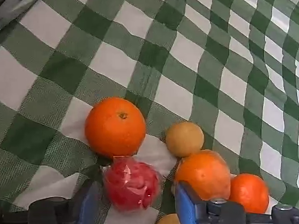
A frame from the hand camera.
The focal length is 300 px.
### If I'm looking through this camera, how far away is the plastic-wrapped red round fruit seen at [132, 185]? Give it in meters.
I'd estimate 0.167 m.

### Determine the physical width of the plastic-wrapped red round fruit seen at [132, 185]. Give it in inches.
Looks like 1.3 in.

